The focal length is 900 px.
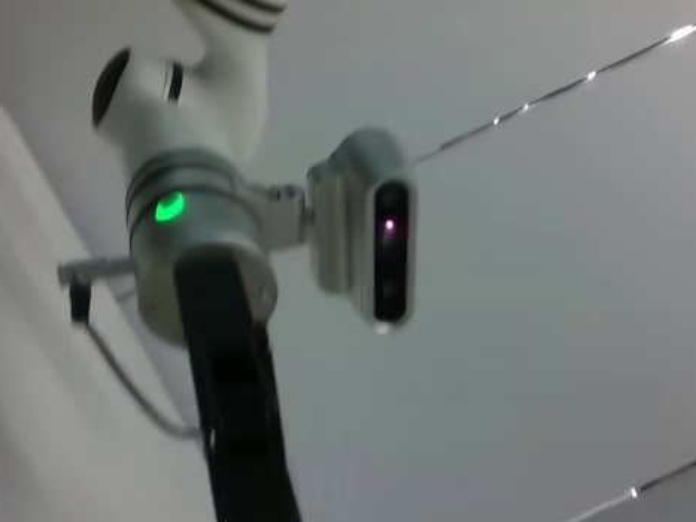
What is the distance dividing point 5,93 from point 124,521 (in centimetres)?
40.5

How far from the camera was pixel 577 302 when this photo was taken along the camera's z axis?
0.860 metres

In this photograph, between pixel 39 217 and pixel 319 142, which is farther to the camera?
pixel 319 142

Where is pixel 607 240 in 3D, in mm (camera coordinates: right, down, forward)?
(246, -19, 852)

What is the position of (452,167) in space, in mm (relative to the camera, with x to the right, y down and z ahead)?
(96, -86, 832)

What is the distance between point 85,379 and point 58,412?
0.078m

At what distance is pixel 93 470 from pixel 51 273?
6.82 inches

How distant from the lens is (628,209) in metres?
0.848

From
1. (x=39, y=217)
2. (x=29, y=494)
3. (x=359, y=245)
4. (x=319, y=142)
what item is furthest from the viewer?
(x=319, y=142)

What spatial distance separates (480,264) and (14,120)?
0.433 meters

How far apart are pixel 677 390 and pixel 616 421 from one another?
0.067 meters

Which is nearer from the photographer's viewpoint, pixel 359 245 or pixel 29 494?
pixel 359 245

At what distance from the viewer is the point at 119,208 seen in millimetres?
818

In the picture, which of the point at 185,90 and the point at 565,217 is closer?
the point at 185,90

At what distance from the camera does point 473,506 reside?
889 mm

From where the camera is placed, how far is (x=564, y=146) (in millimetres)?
836

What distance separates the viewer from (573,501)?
0.894 meters

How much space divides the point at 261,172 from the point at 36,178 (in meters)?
0.189

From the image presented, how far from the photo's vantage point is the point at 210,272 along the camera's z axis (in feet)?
1.079

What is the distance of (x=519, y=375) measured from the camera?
2.850ft

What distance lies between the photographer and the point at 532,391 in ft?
2.861

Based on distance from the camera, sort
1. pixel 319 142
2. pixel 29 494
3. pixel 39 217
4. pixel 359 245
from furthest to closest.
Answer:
1. pixel 319 142
2. pixel 39 217
3. pixel 29 494
4. pixel 359 245

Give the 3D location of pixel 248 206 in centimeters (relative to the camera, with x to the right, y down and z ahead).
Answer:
(-4.4, -2.4, 40.0)
